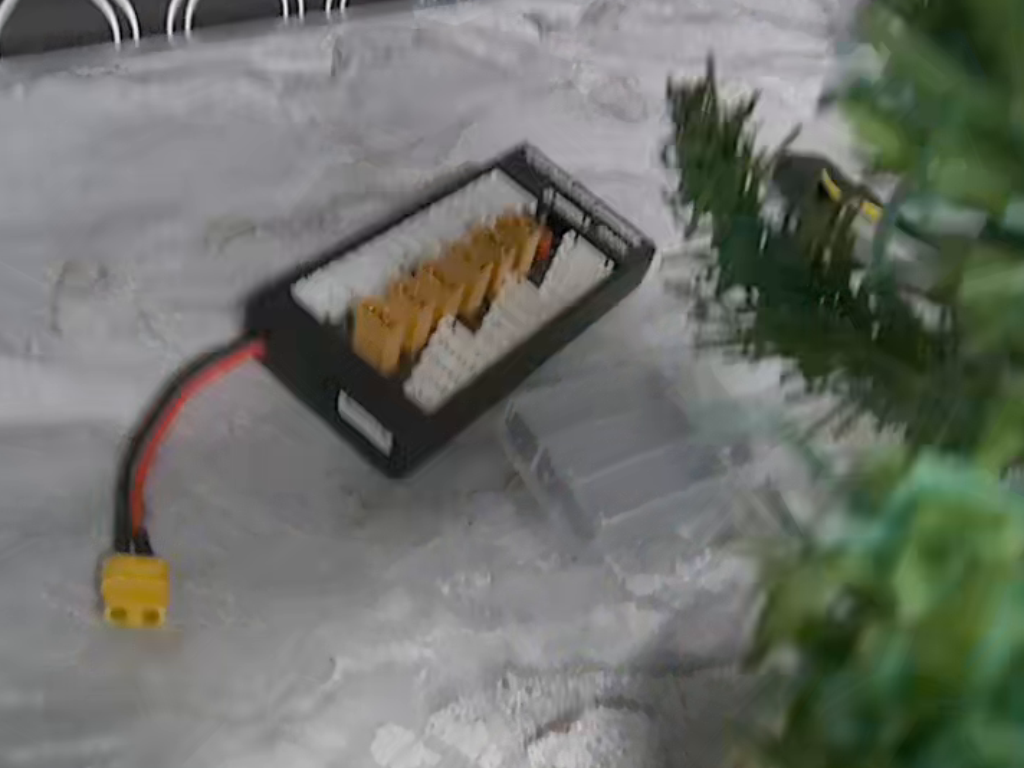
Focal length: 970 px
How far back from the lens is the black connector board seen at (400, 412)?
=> 0.288 m
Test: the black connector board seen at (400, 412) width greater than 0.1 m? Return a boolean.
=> False
